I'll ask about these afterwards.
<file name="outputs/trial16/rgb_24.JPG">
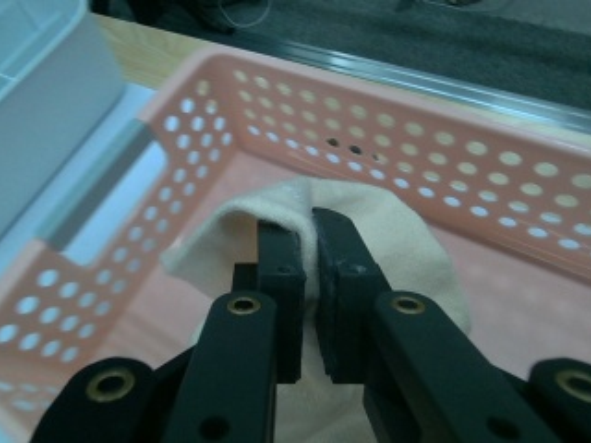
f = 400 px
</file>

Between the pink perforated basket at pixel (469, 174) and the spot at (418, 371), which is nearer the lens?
The spot at (418, 371).
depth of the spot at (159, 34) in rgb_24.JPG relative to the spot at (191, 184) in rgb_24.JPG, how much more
0.146m.
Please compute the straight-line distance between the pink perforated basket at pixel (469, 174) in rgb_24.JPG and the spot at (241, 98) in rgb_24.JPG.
0.142m.
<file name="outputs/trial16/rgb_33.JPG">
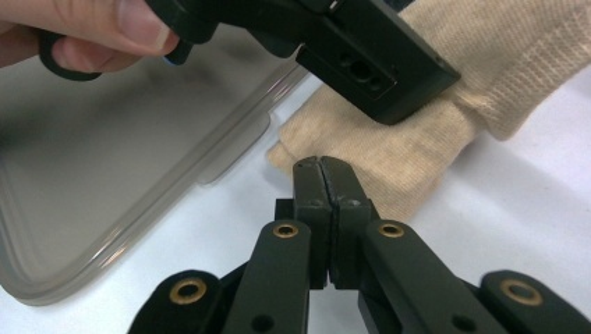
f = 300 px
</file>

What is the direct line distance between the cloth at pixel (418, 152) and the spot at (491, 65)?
0.030m.
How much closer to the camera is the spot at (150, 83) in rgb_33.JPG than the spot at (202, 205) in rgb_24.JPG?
0.108m.
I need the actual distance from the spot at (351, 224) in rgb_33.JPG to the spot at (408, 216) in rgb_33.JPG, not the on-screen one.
0.045m.
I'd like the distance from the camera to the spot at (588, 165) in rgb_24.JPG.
0.174m.
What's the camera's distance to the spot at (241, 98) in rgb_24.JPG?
0.254m.
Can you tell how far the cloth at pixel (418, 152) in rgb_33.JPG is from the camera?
0.096m.
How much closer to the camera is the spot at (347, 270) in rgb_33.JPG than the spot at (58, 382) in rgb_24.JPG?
0.134m.
